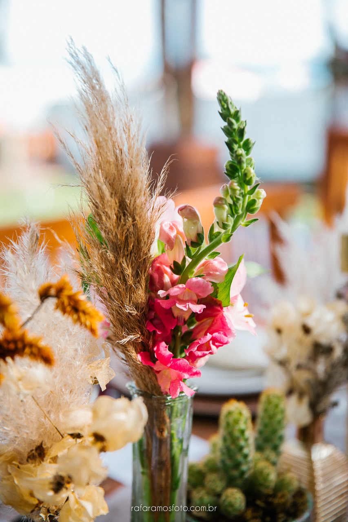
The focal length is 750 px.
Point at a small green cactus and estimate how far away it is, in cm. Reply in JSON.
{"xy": [236, 441], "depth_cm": 72.7}
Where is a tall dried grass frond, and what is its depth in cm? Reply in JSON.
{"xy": [115, 211], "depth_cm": 56.8}
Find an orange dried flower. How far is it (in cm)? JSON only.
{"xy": [72, 304], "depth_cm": 54.5}
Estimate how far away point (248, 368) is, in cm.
101.6
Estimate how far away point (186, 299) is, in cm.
58.7
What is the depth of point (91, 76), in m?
0.568
